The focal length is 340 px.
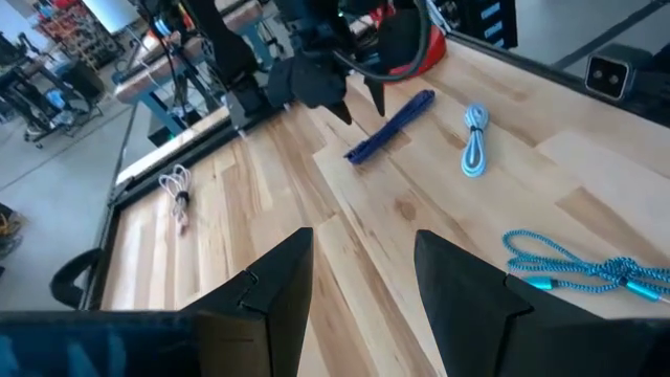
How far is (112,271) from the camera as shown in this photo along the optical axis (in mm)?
583

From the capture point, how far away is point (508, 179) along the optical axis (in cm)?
36.8

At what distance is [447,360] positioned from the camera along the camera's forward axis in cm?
8.4

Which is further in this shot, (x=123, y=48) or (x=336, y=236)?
(x=123, y=48)

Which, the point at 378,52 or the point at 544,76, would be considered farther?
the point at 544,76

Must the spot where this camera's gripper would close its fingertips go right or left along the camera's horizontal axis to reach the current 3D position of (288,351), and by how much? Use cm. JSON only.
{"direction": "left", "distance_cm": 2.0}

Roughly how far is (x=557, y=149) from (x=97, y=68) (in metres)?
6.324

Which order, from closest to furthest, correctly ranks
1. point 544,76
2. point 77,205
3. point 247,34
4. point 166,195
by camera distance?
point 544,76 → point 166,195 → point 247,34 → point 77,205

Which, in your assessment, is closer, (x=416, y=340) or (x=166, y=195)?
(x=416, y=340)

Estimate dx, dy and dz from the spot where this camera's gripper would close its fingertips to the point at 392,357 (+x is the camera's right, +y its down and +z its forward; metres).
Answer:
(0.039, 0.129, 0.191)

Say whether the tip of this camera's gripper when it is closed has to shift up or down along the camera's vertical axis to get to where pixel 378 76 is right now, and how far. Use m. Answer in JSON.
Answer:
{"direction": "up", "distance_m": 0.134}

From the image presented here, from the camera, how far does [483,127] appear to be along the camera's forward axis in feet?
1.376

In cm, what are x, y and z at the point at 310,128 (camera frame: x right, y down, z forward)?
(-4.8, -11.3, 61.0)

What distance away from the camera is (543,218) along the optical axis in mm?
324

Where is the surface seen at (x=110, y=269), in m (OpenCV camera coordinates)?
(-0.398, 0.137, 0.588)

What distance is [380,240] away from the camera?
388mm

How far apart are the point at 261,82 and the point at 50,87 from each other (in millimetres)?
5642

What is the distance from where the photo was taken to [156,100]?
1636 mm

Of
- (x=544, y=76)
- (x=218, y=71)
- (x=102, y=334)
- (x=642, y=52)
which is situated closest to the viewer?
(x=102, y=334)

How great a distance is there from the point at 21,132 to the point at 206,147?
6.079 m

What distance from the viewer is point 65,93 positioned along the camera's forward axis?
4.759 meters

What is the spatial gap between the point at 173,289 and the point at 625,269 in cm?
51.7

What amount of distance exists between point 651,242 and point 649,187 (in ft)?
0.189

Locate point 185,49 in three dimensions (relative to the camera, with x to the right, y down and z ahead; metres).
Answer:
(-0.679, -0.635, 1.508)

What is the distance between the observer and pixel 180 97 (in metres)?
1.731

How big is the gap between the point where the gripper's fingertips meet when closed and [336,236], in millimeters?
314

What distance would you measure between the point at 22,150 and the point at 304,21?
716.4cm
